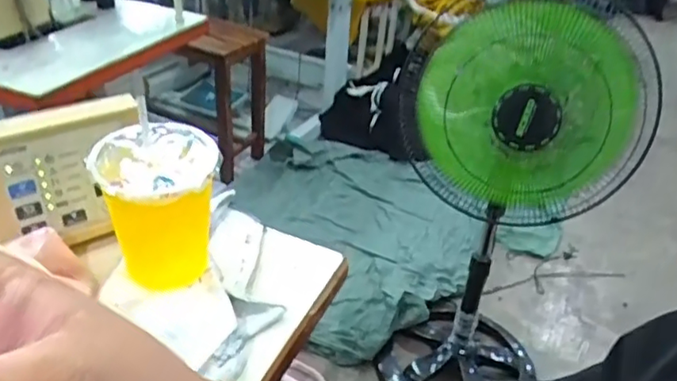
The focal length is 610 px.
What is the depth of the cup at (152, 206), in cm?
61.1
